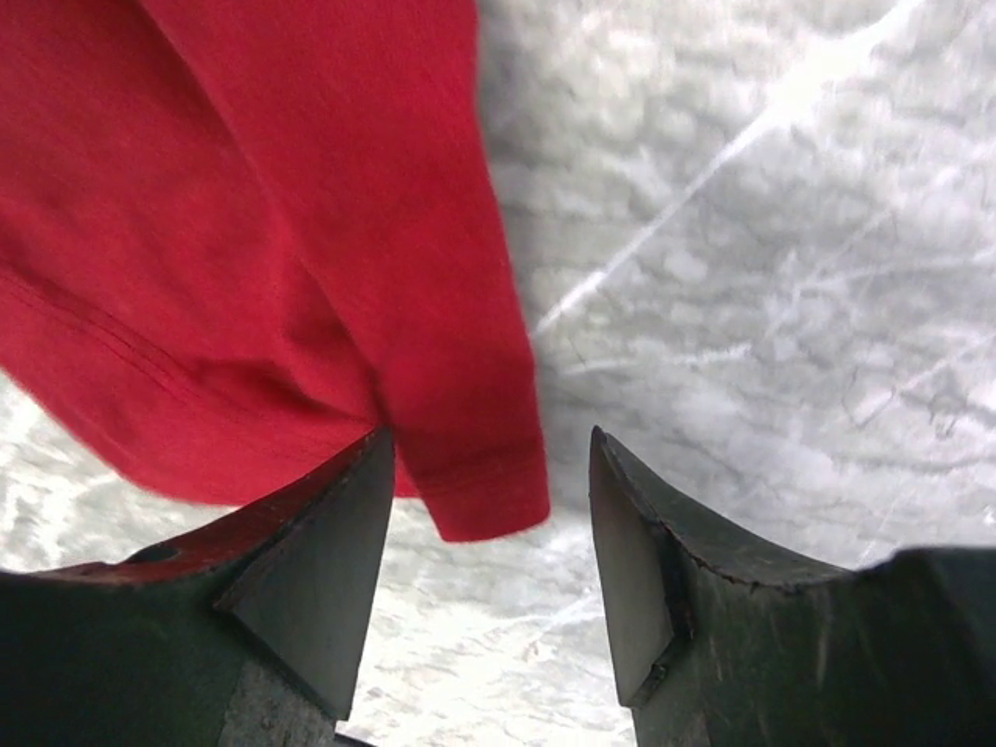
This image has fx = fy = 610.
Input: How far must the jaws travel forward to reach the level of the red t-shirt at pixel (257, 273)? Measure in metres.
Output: About 0.030 metres along the axis.
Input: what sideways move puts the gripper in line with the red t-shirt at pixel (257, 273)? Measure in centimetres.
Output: Looks like 5.6 centimetres left.
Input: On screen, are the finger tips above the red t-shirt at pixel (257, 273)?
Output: No.
